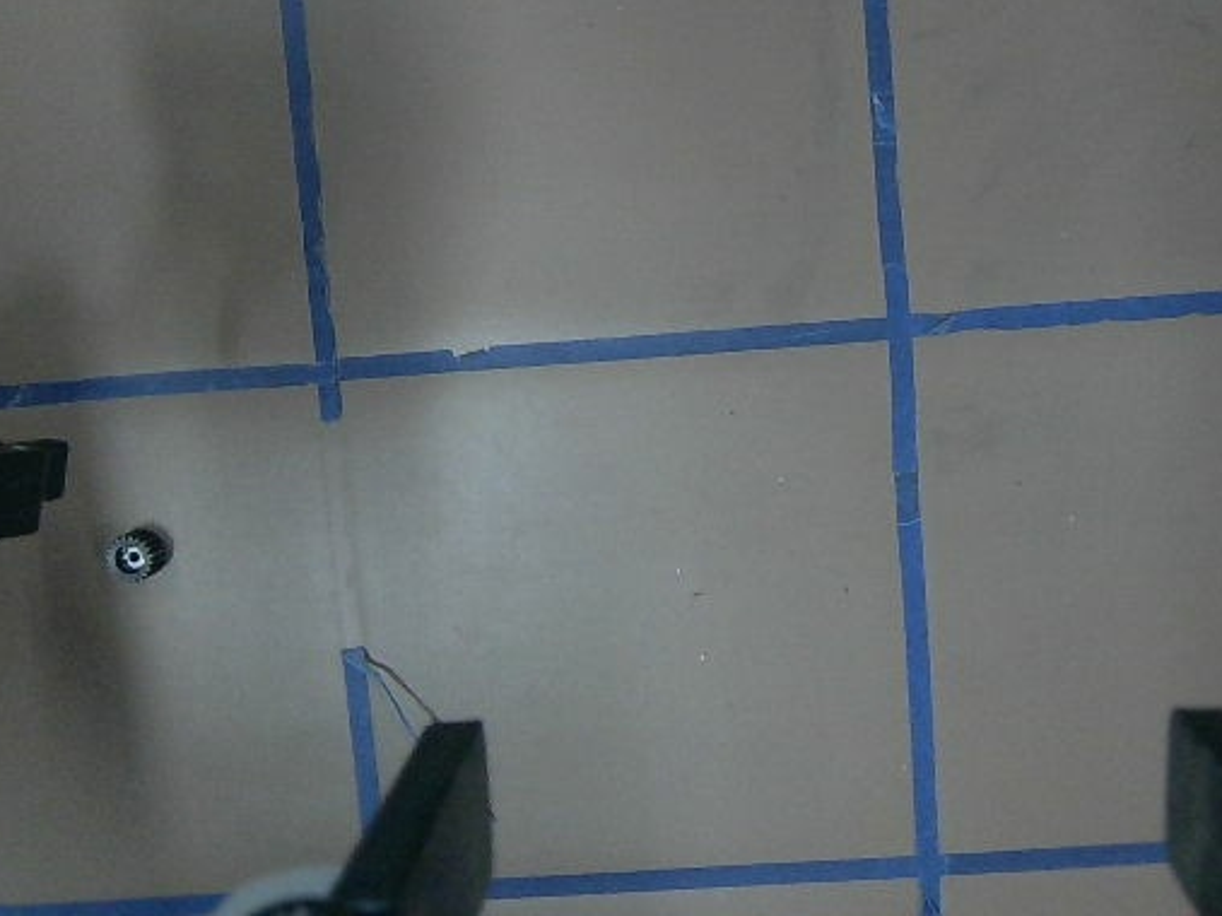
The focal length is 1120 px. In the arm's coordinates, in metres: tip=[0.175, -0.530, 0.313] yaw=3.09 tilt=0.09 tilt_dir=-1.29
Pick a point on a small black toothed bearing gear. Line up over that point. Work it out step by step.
Small black toothed bearing gear: at (141, 553)
Going straight down, the gripper lands at: (795, 462)
Gap right in the image: about -0.284 m
Gap up in the image: about -0.033 m
Image right, in the arm's axes = (cos(yaw), sin(yaw)) = (cos(3.09), sin(3.09)) = (-0.999, 0.052)
Image up, in the arm's axes = (-sin(yaw), cos(yaw)) = (-0.052, -0.999)
Move = gap right * image right + gap up * image up = -0.284 * (-0.999, 0.052) + (-0.033) * (-0.052, -0.999) = (0.285, 0.018) m
New position = tip + move = (0.175, -0.530) + (0.285, 0.018) = (0.460, -0.512) m
Distance to move = sqrt(0.285^2 + 0.018^2) = 0.286 m
Lined up before moving (within 0.02 m)? 0.286 >= 0.02, so no
